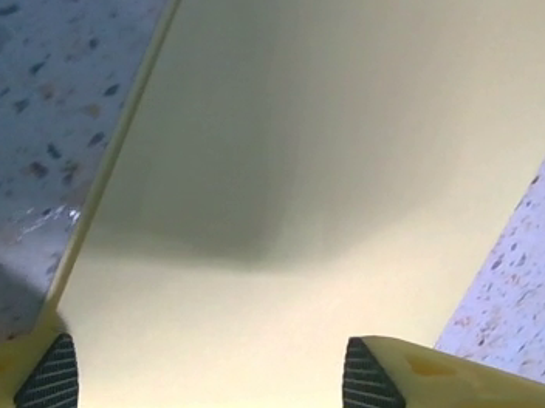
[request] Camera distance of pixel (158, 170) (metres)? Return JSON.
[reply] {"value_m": 0.087}
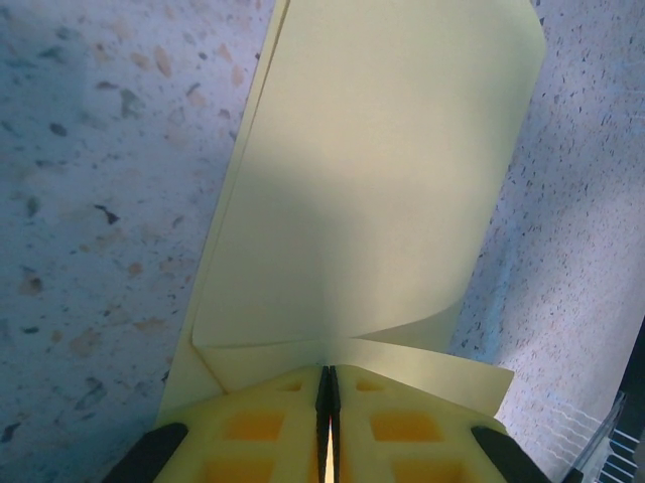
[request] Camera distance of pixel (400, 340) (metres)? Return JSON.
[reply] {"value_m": 0.113}
